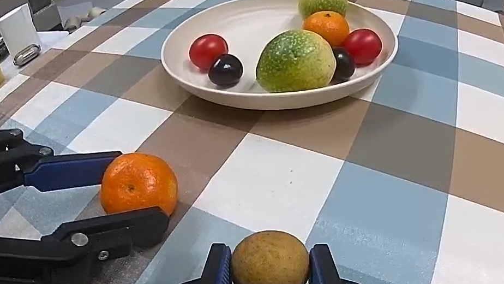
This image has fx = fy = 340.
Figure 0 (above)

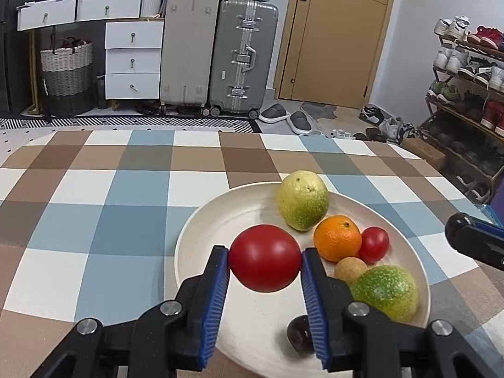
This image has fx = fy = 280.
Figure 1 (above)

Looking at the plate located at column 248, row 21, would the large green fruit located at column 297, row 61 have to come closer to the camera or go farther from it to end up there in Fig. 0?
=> Farther.
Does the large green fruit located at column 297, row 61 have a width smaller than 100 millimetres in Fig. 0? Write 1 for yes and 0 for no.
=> 1
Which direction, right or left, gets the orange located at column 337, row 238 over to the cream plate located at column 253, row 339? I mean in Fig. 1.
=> Left.
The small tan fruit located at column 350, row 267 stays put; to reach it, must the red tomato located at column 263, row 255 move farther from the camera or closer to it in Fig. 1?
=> Farther.
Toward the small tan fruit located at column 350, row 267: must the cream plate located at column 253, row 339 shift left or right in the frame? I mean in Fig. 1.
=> Right.
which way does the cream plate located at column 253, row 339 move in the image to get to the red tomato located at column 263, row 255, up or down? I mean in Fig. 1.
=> Up.
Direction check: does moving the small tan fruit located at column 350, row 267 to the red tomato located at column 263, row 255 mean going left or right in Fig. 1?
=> Left.
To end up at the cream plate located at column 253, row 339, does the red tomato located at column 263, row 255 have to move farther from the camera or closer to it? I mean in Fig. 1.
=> Farther.
